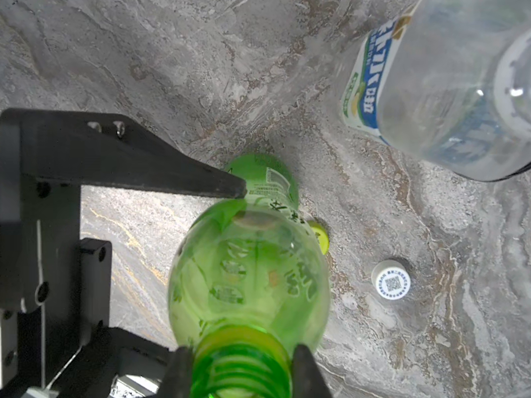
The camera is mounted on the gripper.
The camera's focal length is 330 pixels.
> If the white cap at [389, 275] and the green bottle at [247, 345] were towed in a line straight toward the camera, would the white cap at [389, 275] be in front?
no
> If the arm picks up the white cap at [389, 275] and sets it down on the green bottle at [247, 345], is its sideways motion in the image leftward?
yes
> If the two were slid sideways, each keeping its distance from the camera, until they overlapped in the picture, which of the white cap at [389, 275] or the green bottle at [247, 345] would be partly hidden?
the white cap
> Someone behind the camera is looking at the green bottle at [247, 345]. Which way should they turn their head to see the white cap at [389, 275], right or left?
right
